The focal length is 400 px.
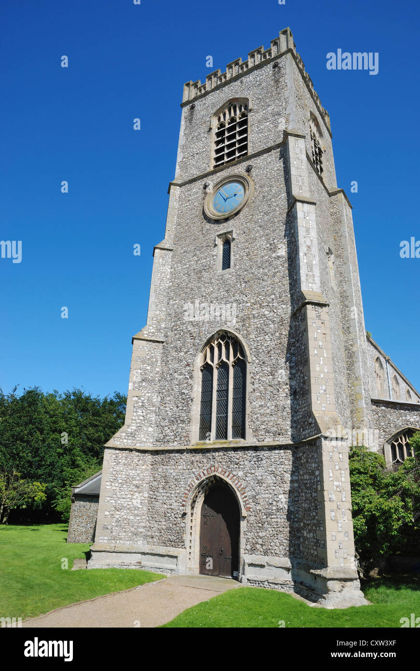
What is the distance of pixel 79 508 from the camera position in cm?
2155

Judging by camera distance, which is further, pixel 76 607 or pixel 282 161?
pixel 282 161

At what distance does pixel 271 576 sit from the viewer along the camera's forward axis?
11438 mm

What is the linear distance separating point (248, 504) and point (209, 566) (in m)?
2.66

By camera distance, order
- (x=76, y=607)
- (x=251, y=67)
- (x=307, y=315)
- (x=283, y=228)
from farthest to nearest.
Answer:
(x=251, y=67) > (x=283, y=228) > (x=307, y=315) > (x=76, y=607)

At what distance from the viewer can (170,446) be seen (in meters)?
14.9

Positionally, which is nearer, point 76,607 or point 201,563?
point 76,607

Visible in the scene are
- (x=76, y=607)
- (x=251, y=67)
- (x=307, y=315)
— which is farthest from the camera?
(x=251, y=67)

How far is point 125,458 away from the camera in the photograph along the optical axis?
14.7 meters

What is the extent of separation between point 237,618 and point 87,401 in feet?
127

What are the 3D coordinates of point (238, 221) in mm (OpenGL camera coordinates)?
(1248, 4959, -17516)

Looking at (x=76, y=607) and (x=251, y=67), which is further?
(x=251, y=67)

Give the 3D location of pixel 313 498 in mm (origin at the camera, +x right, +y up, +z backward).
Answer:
(2780, -4394, -10875)

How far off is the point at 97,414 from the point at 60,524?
13001 millimetres

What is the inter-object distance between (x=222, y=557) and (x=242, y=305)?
8.74 metres

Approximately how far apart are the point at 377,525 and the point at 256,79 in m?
21.1

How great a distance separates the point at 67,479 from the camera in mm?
33031

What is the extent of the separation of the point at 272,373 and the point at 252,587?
633 centimetres

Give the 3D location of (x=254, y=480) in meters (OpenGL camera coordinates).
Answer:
(1.39, -4.55, -12.69)

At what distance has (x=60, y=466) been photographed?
32250mm

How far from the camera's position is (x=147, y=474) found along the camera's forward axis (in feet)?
49.1

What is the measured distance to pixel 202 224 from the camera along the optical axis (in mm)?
18828
